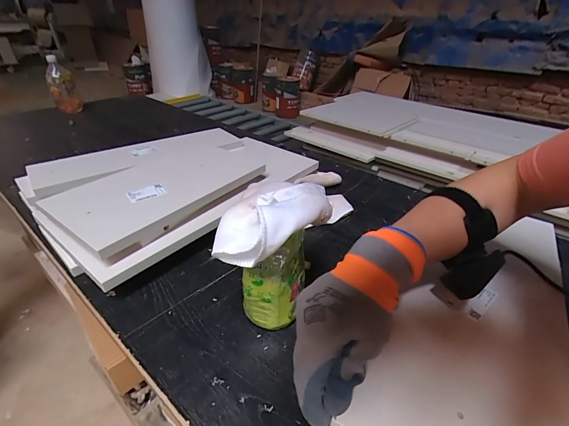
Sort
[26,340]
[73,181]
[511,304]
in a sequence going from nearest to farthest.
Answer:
1. [511,304]
2. [73,181]
3. [26,340]

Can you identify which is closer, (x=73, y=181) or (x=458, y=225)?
(x=458, y=225)

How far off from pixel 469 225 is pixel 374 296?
136 mm

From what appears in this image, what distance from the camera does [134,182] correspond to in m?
0.627

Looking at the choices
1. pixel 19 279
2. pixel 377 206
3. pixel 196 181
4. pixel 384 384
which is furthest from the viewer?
pixel 19 279

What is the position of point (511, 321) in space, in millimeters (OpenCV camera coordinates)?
(246, 117, 326)

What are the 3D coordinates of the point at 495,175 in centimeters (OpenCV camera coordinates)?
(21.7, -3.8, 31.0)

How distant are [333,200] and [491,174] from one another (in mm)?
345

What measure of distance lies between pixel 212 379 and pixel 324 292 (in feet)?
0.633

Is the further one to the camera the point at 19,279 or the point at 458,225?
the point at 19,279

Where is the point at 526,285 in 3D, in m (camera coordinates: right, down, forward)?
(0.286, 0.086, 0.356)

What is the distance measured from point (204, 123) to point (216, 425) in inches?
45.83

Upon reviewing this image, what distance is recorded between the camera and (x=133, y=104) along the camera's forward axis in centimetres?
124.1

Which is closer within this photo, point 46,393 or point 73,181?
point 73,181

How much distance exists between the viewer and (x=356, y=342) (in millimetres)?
236

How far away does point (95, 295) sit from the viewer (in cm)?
43.7

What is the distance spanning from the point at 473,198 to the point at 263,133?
257.4 centimetres

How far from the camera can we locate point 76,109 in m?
1.167

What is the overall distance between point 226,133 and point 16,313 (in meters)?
1.296

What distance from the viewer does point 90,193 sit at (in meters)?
0.556

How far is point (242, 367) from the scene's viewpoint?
0.359 m

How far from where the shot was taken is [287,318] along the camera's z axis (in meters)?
0.386

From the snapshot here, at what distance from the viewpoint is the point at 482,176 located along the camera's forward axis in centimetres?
31.6
